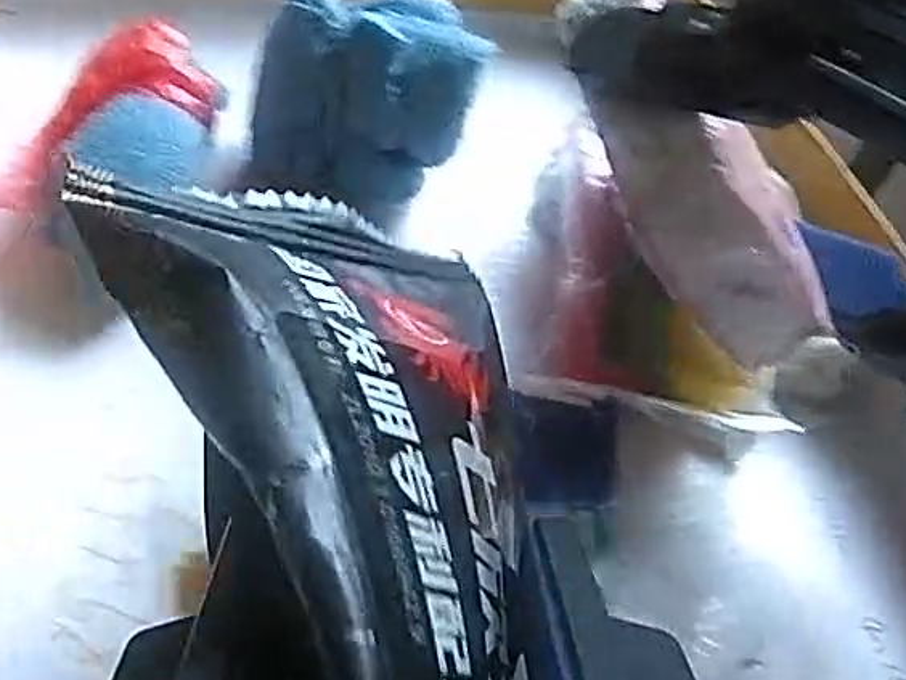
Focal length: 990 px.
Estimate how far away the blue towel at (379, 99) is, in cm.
24.6
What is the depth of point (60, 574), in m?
0.166
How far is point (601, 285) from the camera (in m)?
0.198
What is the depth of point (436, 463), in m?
0.102
